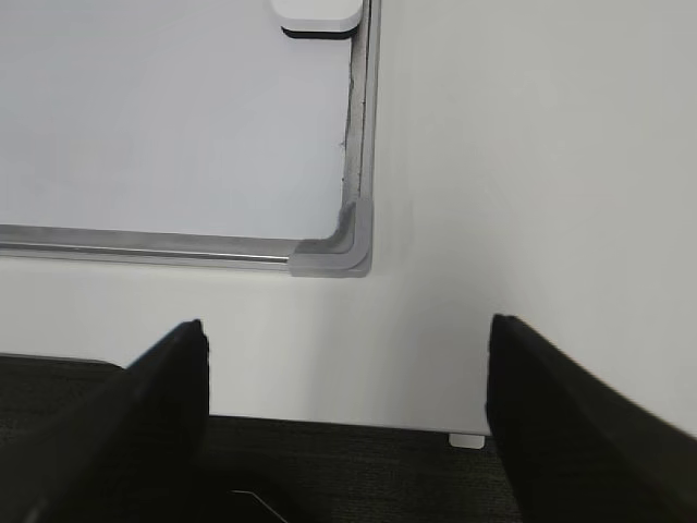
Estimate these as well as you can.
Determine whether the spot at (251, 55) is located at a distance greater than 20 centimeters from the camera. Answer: Yes.
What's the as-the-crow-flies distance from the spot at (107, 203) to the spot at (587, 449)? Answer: Roughly 33.2 centimeters.
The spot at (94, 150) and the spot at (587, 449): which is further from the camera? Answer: The spot at (94, 150).
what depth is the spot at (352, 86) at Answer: Roughly 36.4 centimeters.
